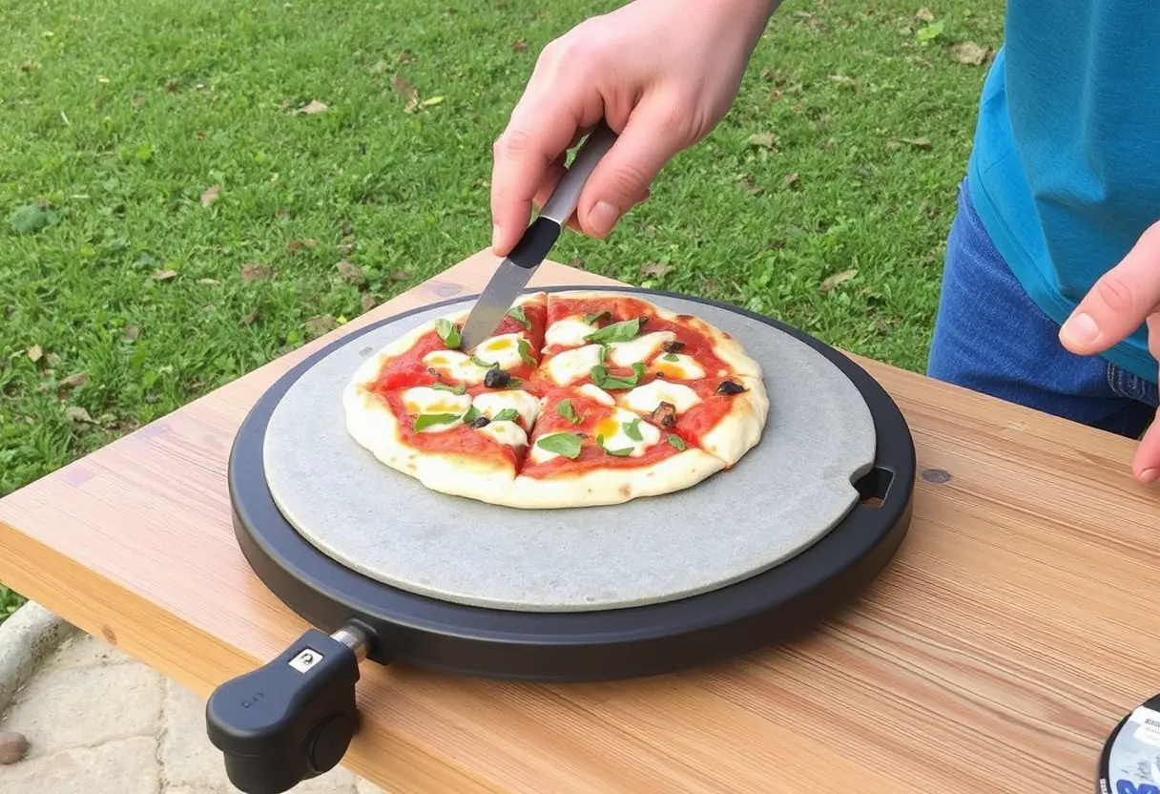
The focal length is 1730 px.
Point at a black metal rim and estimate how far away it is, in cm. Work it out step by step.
Pixel: (581, 629)
Edge pixels: (261, 578), (892, 555)
Apparent size = sqrt((892 - 261)**2 + (578 - 555)**2) = 631 px
Actual size ~ 30.8 cm
Distance from the camera = focal length * actual size / apparent size = 1730 * 30.8 / 631 = 84.4 cm
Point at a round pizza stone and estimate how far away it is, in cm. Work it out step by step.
Pixel: (590, 535)
Edge pixels: (279, 508), (873, 461)
Apparent size = sqrt((873 - 279)**2 + (508 - 461)**2) = 596 px
Actual size ~ 30.8 cm
Distance from the camera = focal length * actual size / apparent size = 1730 * 30.8 / 596 = 89.4 cm
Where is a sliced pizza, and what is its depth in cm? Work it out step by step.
Pixel: (563, 404)
Edge pixels: (347, 411), (764, 397)
Apparent size = sqrt((764 - 347)**2 + (411 - 397)**2) = 417 px
Actual size ~ 23.8 cm
Distance from the camera = focal length * actual size / apparent size = 1730 * 23.8 / 417 = 98.7 cm
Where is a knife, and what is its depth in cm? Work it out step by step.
Pixel: (533, 241)
Edge pixels: (465, 348), (608, 128)
Apparent size = sqrt((608 - 465)**2 + (348 - 128)**2) = 262 px
Actual size ~ 15.7 cm
Distance from the camera = focal length * actual size / apparent size = 1730 * 15.7 / 262 = 103.7 cm
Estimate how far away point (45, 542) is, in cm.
93.6
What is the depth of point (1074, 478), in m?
0.989
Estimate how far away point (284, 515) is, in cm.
90.1
